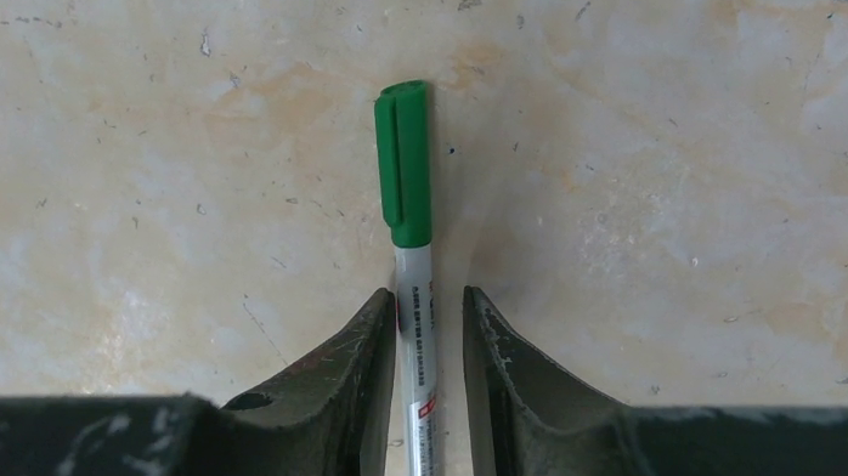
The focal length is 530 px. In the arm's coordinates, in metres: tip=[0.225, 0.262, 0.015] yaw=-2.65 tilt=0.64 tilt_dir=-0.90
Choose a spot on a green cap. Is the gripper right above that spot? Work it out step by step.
Green cap: at (413, 234)
Spot straight below the gripper: (431, 298)
Error right in the image ≈ -0.003 m
Error up in the image ≈ 0.019 m
Image right, in the arm's axes = (cos(yaw), sin(yaw)) = (cos(-2.65), sin(-2.65)) = (-0.882, -0.472)
Image up, in the arm's axes = (-sin(yaw), cos(yaw)) = (0.472, -0.882)
Move = error right × image right + error up × image up = -0.003 × (-0.882, -0.472) + 0.019 × (0.472, -0.882) = (0.012, -0.015) m
Target = tip + move = (0.225, 0.262) + (0.012, -0.015) = (0.237, 0.247) m
Distance to move = √(0.012² + (-0.015)²) = 0.019 m
Lined up (within 0.02 m)? 0.019 < 0.02, so yes
